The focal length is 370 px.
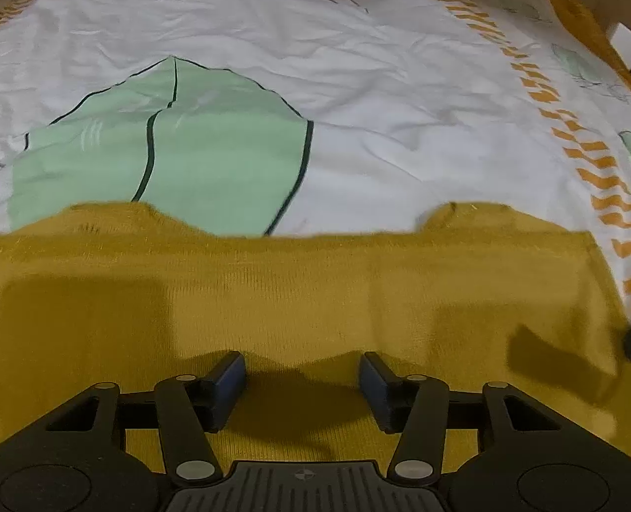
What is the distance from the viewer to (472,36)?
410mm

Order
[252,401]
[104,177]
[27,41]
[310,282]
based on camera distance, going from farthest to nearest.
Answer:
[27,41], [104,177], [310,282], [252,401]

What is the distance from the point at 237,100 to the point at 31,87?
0.245 m

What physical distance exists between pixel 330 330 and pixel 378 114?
177mm

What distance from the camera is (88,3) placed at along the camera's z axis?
0.392 metres

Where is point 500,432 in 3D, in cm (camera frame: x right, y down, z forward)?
(4.2, 3.8, 6.8)

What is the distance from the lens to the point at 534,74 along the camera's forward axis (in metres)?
0.405

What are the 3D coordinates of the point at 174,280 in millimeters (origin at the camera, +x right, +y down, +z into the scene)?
(-66, 11, 166)

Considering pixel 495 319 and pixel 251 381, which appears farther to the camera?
pixel 495 319

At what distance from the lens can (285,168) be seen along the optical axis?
22.4 centimetres

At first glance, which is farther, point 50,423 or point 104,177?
point 104,177

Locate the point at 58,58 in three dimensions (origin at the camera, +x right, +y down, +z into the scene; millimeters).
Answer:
(-283, -228, 296)

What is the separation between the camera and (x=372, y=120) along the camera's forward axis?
25.8 centimetres

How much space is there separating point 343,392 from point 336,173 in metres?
0.133

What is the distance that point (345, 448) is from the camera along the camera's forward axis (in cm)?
13.7

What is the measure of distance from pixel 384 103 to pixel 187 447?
0.899 feet

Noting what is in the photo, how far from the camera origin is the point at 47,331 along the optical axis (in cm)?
14.2

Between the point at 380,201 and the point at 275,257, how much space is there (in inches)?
3.14

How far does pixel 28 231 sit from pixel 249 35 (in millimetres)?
284

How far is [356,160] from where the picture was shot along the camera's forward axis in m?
0.229

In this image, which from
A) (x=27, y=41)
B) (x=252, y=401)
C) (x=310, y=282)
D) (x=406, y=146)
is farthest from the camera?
(x=27, y=41)

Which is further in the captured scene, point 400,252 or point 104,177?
point 104,177

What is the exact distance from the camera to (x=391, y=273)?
180 mm
